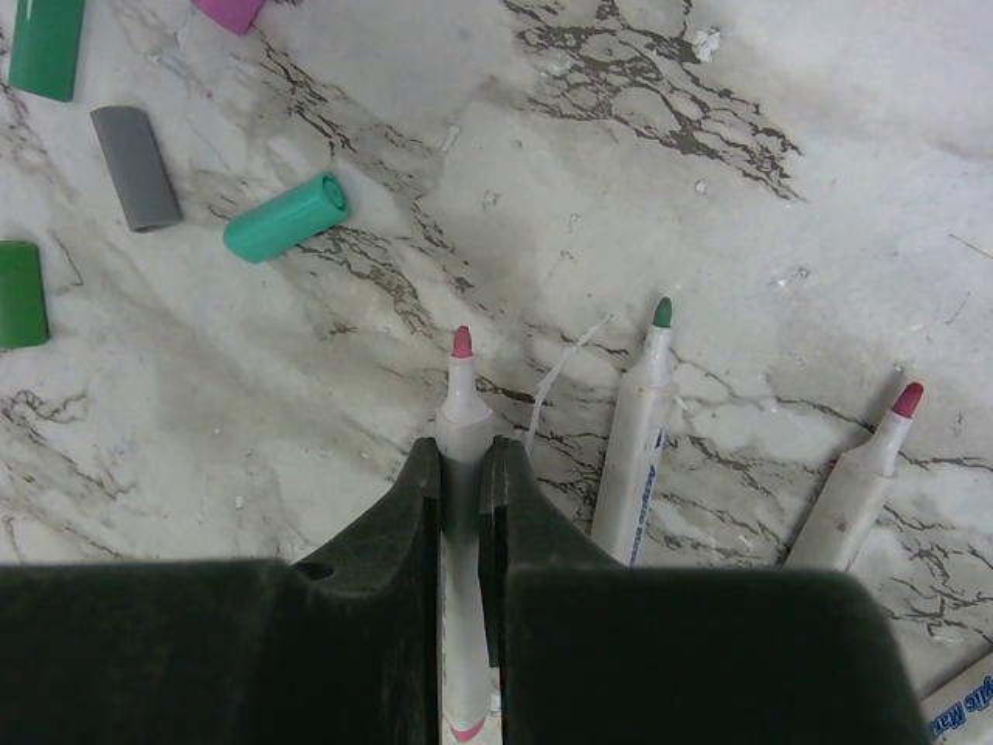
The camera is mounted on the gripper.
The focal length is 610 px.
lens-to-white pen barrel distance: 5.2 in.
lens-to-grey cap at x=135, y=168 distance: 6.1 in.
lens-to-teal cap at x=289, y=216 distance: 5.9 in.
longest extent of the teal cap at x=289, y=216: 1.3 in.
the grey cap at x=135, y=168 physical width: 0.5 in.
